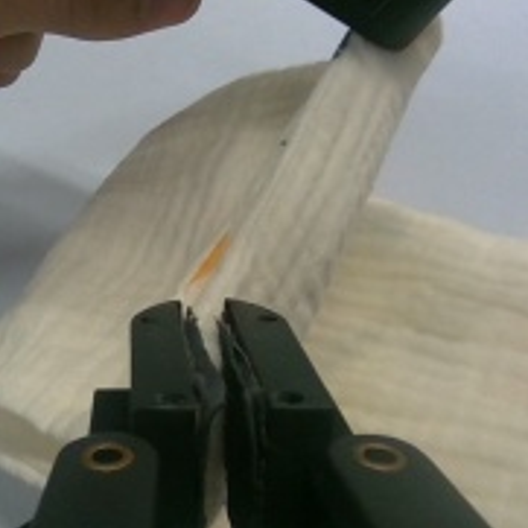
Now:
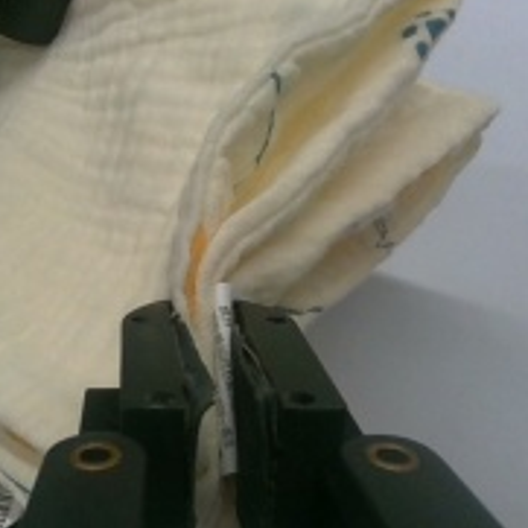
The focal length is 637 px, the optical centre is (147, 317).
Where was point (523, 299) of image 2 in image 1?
[385, 156]
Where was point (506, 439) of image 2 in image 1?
[356, 246]
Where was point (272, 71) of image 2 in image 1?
out of view
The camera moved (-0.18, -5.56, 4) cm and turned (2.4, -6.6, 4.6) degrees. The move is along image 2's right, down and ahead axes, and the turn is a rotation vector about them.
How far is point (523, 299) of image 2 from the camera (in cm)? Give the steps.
Match in image 1: (385, 156)
Lens distortion: small
With the camera's turn undone = (385, 156) rotated by (-2.4, 6.6, -4.6) degrees = (456, 155)
Shift in y = 155 - 299 = -144 px
Pixels from centre = 155 - 317 = -162 px
Depth = (focal length * move down - pixels from centre * move ahead) / shift = (637 * (-5.56) - (-162) * 4) / (-144) = (-3541.72 - (-648)) / (-144) = -2893.72 / (-144) = 20.1 cm
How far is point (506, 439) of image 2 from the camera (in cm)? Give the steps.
Match in image 1: (356, 246)
Lens distortion: small
With the camera's turn undone = (356, 246) rotated by (-2.4, 6.6, -4.6) degrees = (434, 250)
Shift in y = 250 - 439 = -189 px
Pixels from centre = 250 - 317 = -67 px
Depth = (focal length * move down - pixels from centre * move ahead) / shift = (637 * (-5.56) - (-67) * 4) / (-189) = (-3541.72 - (-268)) / (-189) = -3273.72 / (-189) = 17.3 cm
